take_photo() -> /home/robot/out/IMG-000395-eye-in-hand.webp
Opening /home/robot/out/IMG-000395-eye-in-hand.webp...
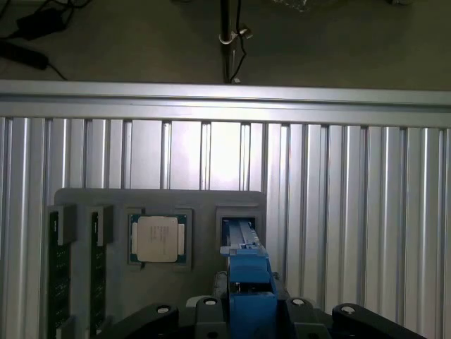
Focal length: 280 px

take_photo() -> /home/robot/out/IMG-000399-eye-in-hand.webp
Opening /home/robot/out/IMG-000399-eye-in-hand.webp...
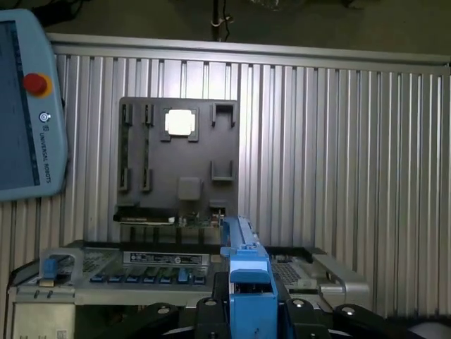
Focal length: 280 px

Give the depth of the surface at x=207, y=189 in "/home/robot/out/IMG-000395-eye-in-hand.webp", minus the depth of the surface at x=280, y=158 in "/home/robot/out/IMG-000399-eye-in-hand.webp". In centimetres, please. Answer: -21.7 cm
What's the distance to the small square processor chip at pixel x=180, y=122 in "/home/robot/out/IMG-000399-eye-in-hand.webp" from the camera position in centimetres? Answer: 46.1 cm
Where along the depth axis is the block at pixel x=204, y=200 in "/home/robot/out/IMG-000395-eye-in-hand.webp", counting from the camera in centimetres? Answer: 26.7 cm
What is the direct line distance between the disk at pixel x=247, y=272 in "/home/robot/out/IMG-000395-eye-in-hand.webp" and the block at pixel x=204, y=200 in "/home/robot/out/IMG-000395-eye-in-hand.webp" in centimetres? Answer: 15.6 cm
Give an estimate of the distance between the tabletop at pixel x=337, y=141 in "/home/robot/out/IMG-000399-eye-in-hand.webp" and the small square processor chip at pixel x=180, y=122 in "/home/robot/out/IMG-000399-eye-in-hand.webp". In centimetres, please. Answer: 28.2 cm
